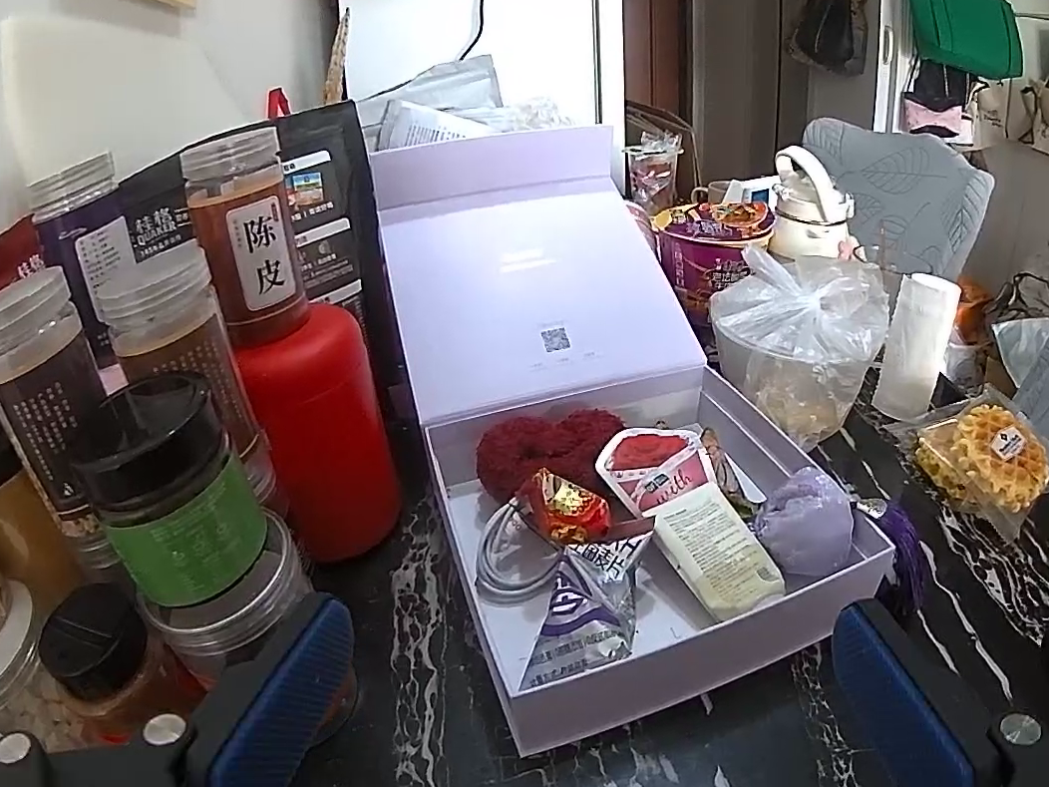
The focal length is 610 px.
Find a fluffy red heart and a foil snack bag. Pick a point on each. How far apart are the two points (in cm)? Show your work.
Fluffy red heart: pixel (524, 448), depth ≈ 39.6 cm
Foil snack bag: pixel (583, 623), depth ≈ 28.9 cm
Gap in the image plane ≈ 9.1 cm
Depth gap = 39.6 − 28.9 = 10.7 cm
Distance = √(gap in the image plane² + depth gap²) = √(9.1² + 10.7²) = 14.0 cm
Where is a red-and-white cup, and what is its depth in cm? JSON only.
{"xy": [653, 472], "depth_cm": 37.9}
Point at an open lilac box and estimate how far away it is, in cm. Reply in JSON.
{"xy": [670, 682], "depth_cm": 28.2}
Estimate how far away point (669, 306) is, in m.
0.490
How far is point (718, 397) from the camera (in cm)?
46.3
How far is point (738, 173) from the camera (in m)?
3.344
